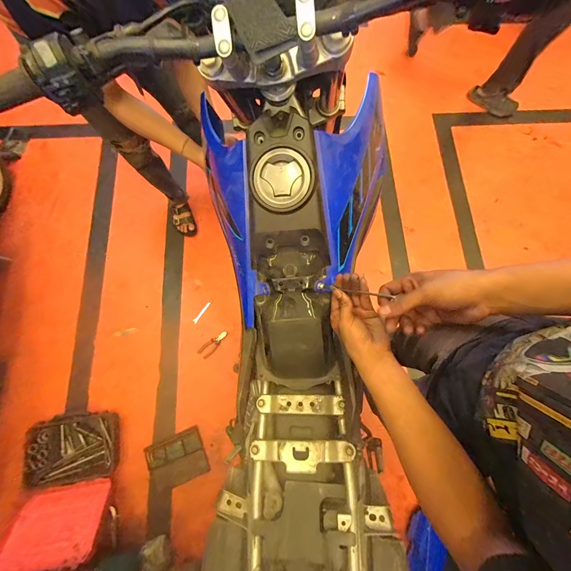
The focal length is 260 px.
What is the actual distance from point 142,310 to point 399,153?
1.766m

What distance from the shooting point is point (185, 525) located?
1.173 m

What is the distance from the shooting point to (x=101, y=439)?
1.205 metres

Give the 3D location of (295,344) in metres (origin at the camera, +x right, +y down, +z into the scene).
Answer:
(0.020, 0.112, 0.495)

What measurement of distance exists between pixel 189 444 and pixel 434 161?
202.4 centimetres

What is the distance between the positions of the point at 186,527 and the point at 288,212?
1.486 m

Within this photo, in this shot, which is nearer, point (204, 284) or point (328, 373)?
point (328, 373)

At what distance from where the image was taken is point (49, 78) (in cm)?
30.6

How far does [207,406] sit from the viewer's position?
4.093 feet

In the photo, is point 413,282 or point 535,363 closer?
point 535,363

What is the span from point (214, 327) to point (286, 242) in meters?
1.005

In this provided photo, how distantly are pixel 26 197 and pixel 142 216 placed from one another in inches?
28.84

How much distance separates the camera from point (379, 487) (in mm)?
531

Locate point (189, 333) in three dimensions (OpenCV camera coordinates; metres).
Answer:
(-0.478, 0.239, 1.302)

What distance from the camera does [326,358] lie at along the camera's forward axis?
0.496 metres

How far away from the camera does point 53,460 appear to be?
1.135 m

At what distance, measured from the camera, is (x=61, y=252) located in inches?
58.60

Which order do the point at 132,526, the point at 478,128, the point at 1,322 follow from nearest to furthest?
the point at 132,526
the point at 1,322
the point at 478,128

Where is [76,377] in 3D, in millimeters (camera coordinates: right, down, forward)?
(-962, 423, 1203)

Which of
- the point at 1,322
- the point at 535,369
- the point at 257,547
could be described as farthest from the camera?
the point at 1,322

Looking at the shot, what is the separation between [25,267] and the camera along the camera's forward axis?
57.49 inches

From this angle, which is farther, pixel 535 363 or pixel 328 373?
pixel 328 373

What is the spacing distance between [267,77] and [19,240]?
1.887 metres
